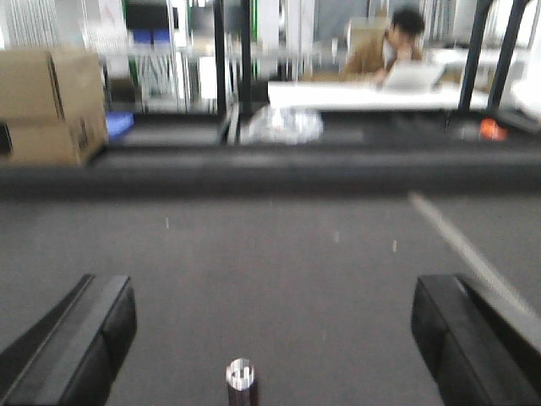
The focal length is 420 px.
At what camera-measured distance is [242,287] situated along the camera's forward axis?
1.884 feet

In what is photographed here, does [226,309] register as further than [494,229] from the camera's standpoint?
No

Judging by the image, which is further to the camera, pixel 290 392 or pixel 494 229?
pixel 494 229

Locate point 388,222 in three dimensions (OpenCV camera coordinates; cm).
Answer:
(20.9, 6.1, 74.2)

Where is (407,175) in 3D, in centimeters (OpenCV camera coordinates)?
(29.5, -2.8, 89.9)

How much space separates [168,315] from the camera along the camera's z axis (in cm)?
52.8

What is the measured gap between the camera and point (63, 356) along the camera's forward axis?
0.08 metres

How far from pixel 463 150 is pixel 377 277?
469mm

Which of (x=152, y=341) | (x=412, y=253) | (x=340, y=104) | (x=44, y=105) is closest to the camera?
(x=152, y=341)

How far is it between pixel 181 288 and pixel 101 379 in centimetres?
50.4

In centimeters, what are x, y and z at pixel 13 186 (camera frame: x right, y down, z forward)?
(-50.4, -0.4, 82.4)

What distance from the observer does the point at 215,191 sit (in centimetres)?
83.1

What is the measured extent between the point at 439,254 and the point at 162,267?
42.3cm

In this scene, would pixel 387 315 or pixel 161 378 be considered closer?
pixel 161 378

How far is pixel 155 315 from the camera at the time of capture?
527 mm

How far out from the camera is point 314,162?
2.760 feet

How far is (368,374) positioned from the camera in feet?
1.46

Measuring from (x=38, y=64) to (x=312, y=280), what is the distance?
24.24 inches

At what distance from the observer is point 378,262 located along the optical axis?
62.9 cm

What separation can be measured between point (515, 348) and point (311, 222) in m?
0.66

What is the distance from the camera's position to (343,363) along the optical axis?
1.501ft

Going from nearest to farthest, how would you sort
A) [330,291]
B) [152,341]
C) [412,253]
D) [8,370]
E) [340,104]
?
[8,370], [152,341], [330,291], [412,253], [340,104]
